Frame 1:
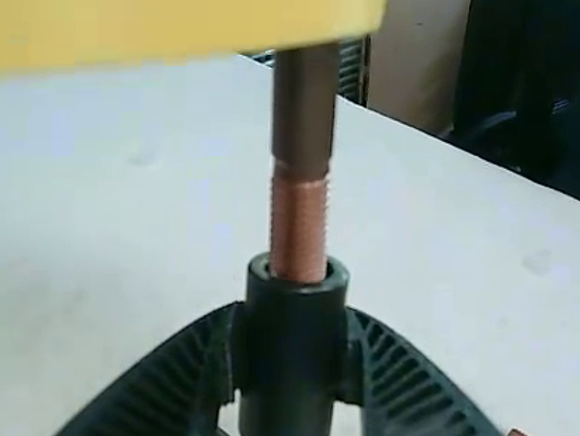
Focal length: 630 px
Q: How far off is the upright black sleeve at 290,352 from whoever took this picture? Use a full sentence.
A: The upright black sleeve at 290,352 lies at roughly 12 cm from the camera.
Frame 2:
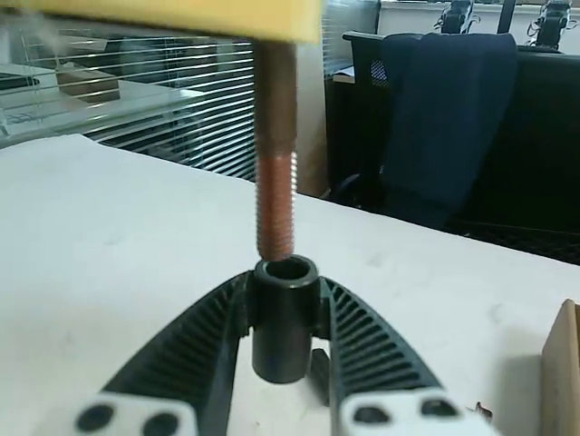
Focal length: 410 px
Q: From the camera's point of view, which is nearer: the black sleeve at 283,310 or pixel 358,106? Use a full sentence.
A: Between the black sleeve at 283,310 and pixel 358,106, the one that comes first in depth is the black sleeve at 283,310.
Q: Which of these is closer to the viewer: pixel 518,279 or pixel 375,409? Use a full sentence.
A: Of pixel 518,279 and pixel 375,409, nearest the camera position is pixel 375,409.
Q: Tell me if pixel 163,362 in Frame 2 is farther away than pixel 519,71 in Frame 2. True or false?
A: false
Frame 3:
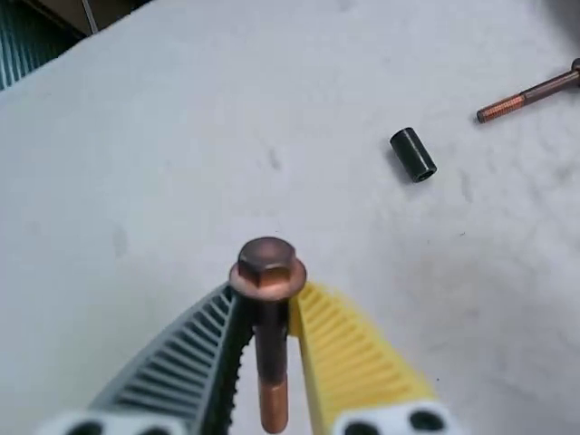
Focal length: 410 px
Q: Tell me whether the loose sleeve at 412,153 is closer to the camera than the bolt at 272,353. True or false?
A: false
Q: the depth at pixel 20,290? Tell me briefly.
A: The picture puts pixel 20,290 at a depth of 36 cm.
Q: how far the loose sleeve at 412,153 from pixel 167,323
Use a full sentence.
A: In the real scene, the loose sleeve at 412,153 and pixel 167,323 are separated by 22 cm, point to point.
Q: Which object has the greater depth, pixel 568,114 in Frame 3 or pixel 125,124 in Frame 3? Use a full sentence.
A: Comparing how far pixel 568,114 in Frame 3 and pixel 125,124 in Frame 3 are from the camera, the farther is pixel 125,124 in Frame 3.
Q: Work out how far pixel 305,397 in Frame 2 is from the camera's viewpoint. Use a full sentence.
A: In camera coordinates, pixel 305,397 in Frame 2 has a depth of 25 cm.
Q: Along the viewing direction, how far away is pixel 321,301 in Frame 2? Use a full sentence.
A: Along the camera's viewing axis, pixel 321,301 in Frame 2 is 12 cm out.
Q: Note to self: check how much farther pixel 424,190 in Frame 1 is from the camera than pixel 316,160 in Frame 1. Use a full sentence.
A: Pixel 424,190 in Frame 1 is farther from the camera than pixel 316,160 in Frame 1 by 34 cm.
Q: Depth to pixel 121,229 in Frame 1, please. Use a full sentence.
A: The camera is separated from pixel 121,229 in Frame 1 by 37 cm.
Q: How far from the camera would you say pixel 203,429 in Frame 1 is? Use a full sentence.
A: The estimated depth of pixel 203,429 in Frame 1 from the camera is 10 cm.
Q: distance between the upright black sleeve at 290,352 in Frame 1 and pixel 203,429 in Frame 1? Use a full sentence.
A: From the upright black sleeve at 290,352 in Frame 1 to pixel 203,429 in Frame 1 it is 3 cm.
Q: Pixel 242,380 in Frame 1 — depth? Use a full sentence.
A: Along the camera's viewing axis, pixel 242,380 in Frame 1 is 13 cm out.
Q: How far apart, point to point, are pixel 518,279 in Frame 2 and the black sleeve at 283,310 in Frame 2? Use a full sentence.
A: The vector from pixel 518,279 in Frame 2 to the black sleeve at 283,310 in Frame 2 has a length of 32 cm.
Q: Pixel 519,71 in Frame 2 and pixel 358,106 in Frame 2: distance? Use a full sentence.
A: Going straight from pixel 519,71 in Frame 2 to pixel 358,106 in Frame 2 covers 22 cm.
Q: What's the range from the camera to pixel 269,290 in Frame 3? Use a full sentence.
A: From where the picture was taken, pixel 269,290 in Frame 3 is about 11 cm away.
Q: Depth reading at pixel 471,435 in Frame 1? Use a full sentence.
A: The distance between the lens and pixel 471,435 in Frame 1 is 9 cm.
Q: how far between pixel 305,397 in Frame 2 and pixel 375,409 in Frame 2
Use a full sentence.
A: Measured point to point, pixel 305,397 in Frame 2 and pixel 375,409 in Frame 2 are 19 cm apart.
